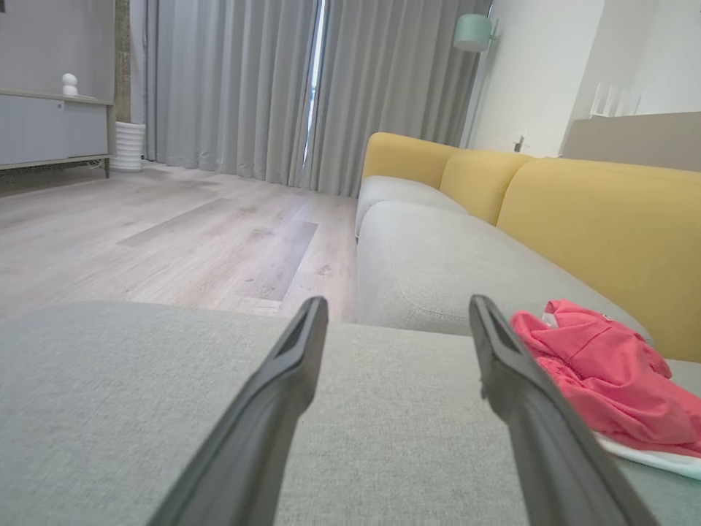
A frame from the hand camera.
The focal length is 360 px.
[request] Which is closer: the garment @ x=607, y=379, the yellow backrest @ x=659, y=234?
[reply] the garment
